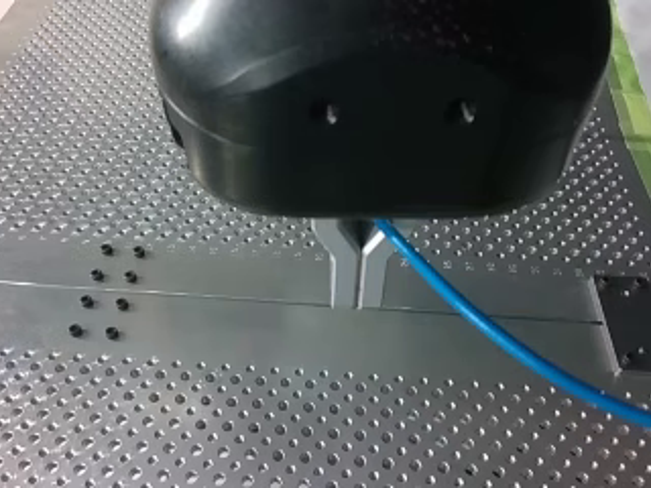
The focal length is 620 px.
Determine whether the spot at pixel (306, 385) is positioned at a distance of less than 310 millimeters from the camera.
A: No B: Yes
A

Determine whether the spot at pixel (114, 432) is positioned at a distance of less than 300 millimeters from the camera.
A: No B: Yes
A

Determine whether the spot at pixel (647, 169) is positioned at a distance of less than 290 millimeters from the camera.
A: No B: Yes
A

Determine whether the spot at pixel (108, 110) is positioned at a distance of less than 540 millimeters from the camera.
A: Yes B: No
B

Determine whether the spot at pixel (147, 466) is positioned at a distance of less than 1000 millimeters from the camera.
A: No B: Yes
B

